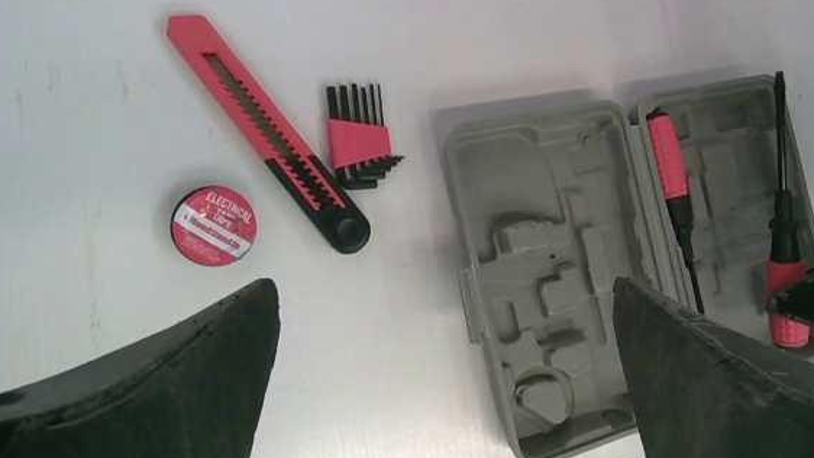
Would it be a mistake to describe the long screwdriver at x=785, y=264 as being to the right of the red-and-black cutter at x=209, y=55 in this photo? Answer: No
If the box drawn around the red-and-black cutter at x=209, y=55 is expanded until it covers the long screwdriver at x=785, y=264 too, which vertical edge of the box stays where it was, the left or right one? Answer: Left
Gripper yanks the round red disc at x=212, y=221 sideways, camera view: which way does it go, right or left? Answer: Right
